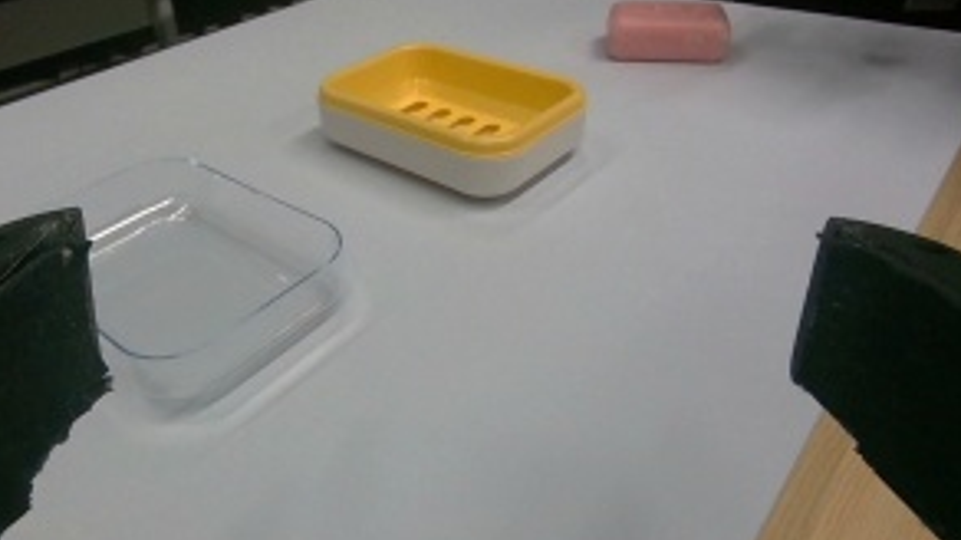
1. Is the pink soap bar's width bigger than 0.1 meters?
No.
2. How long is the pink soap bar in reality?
0.075 meters.
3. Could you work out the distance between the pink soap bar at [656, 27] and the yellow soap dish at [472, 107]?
0.159 meters.
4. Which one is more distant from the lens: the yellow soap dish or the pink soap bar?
The pink soap bar.
